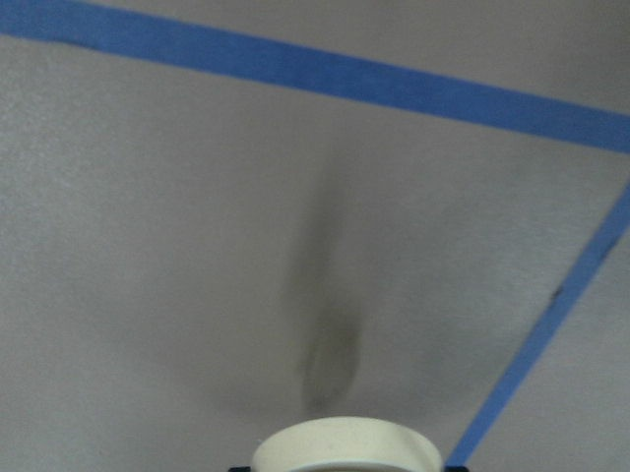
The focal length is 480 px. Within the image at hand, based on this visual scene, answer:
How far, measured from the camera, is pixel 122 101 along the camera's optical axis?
0.421ft

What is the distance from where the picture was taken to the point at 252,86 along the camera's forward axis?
13.1 cm

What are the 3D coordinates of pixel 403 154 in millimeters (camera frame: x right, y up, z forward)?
(14, 24, 145)

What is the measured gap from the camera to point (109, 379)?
18.0 cm

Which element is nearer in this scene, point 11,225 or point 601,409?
point 11,225

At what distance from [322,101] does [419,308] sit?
0.081 meters

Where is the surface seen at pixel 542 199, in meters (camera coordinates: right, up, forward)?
(0.060, 0.012, 0.157)

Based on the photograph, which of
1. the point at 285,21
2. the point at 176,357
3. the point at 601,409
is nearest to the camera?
the point at 285,21

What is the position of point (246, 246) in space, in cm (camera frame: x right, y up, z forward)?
(-3.5, -0.3, 15.3)

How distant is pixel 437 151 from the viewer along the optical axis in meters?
0.145

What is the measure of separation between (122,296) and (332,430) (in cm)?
8.3

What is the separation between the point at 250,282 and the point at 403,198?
0.192 feet

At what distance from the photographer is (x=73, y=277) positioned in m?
0.157

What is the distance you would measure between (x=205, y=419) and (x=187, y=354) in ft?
0.117

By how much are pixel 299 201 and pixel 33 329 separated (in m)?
0.106

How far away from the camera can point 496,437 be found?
0.710 feet

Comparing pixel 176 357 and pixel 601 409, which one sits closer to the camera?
pixel 176 357

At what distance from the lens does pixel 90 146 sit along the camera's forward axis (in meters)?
0.132

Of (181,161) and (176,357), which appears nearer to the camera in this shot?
(181,161)

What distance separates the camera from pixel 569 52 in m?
0.135

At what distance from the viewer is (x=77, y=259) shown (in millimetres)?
153

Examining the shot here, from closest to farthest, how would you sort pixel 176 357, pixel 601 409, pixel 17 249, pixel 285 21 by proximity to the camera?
1. pixel 285 21
2. pixel 17 249
3. pixel 176 357
4. pixel 601 409

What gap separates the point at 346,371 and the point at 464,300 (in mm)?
53
